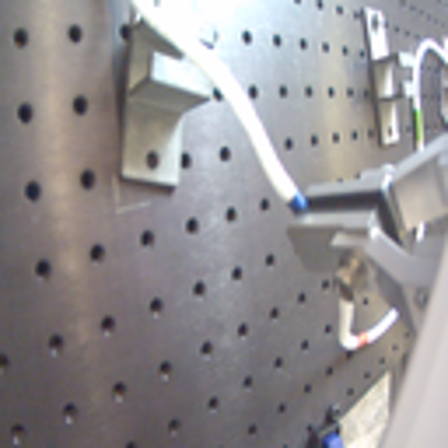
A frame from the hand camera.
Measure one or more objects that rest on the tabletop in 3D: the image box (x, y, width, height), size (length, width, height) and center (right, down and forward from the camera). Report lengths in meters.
1. gray metal bracket: [122, 21, 92, 165]; [0.053, 0.028, 0.028]; [-0.026, -0.040, 0.153] m

